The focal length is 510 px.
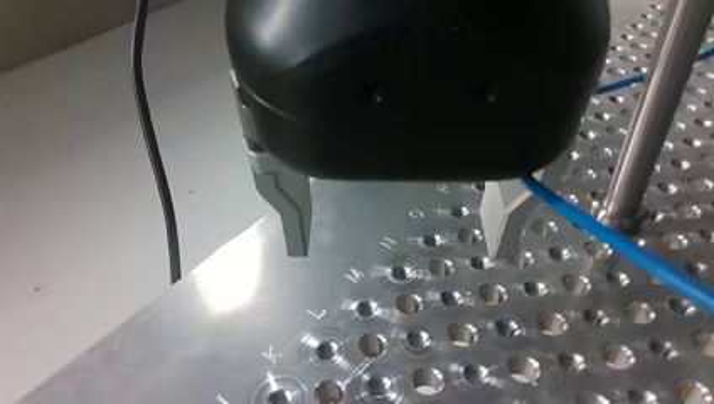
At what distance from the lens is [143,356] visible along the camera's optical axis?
16.0cm

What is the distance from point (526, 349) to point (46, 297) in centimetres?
115.3

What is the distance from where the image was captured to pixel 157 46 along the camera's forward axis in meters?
1.980

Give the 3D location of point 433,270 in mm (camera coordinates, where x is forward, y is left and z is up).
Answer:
(182, -25, -19)

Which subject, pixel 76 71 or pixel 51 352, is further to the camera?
pixel 76 71

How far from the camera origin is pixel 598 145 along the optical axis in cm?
23.1

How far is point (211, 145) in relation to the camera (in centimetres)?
143.0

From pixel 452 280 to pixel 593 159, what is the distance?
0.316 feet

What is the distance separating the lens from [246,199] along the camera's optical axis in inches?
48.90

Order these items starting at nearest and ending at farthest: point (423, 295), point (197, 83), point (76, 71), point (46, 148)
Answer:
point (423, 295) → point (46, 148) → point (197, 83) → point (76, 71)

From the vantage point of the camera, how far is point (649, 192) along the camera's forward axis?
0.206 m

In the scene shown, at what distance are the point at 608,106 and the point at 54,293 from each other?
1133mm

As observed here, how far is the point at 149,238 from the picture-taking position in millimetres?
1175

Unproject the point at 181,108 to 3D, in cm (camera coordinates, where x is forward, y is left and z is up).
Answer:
(160.3, 56.7, 34.2)

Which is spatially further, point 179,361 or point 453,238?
point 453,238

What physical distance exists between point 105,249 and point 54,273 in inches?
4.29

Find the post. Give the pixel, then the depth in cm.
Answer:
[652, 108], 16.0 cm

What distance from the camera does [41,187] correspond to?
135.4cm
